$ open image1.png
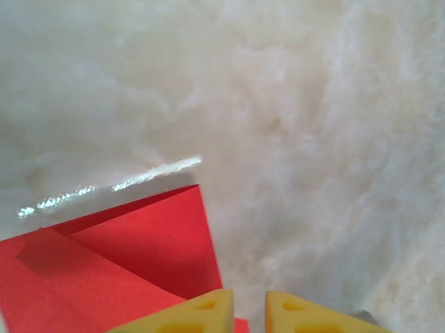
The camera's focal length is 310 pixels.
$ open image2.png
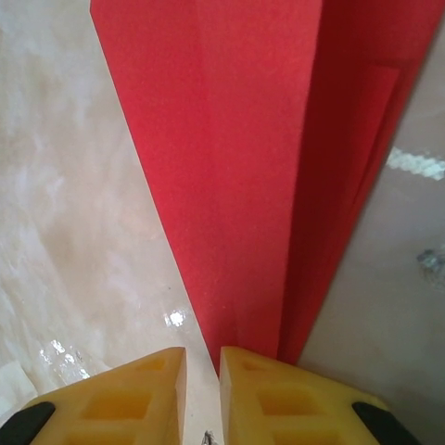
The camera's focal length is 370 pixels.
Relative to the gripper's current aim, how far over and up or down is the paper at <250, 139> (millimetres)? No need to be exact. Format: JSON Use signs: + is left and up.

{"left_mm": -10, "up_mm": 55}

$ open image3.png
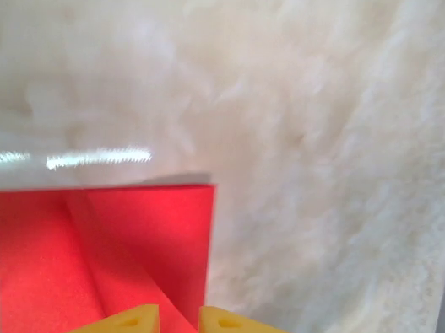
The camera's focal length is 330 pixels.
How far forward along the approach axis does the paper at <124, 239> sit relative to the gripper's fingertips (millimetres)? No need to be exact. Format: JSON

{"result_mm": 47}

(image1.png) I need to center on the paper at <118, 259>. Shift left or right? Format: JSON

{"result": "left"}

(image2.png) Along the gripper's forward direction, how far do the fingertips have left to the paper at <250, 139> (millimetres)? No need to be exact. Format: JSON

{"result_mm": 12}

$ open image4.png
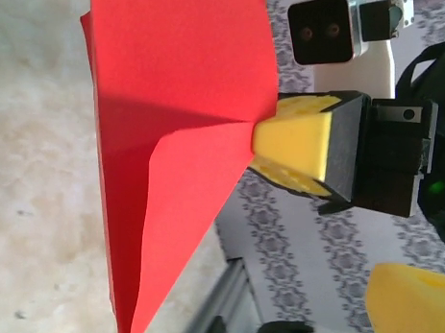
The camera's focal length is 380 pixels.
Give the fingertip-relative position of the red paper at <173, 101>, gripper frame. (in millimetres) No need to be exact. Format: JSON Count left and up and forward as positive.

{"left_mm": 3, "up_mm": 18, "forward_mm": 78}

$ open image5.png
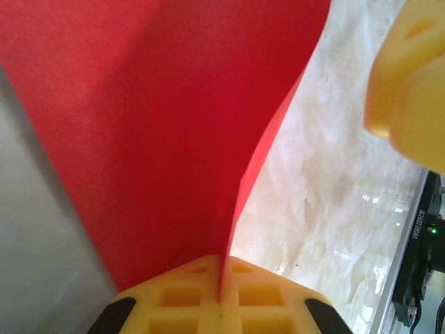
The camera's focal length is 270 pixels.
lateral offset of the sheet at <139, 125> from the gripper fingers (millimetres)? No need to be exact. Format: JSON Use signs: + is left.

{"left_mm": 23}

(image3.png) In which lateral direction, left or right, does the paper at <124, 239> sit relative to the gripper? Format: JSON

{"result": "left"}

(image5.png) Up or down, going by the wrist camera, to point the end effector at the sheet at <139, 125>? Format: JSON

{"result": "up"}

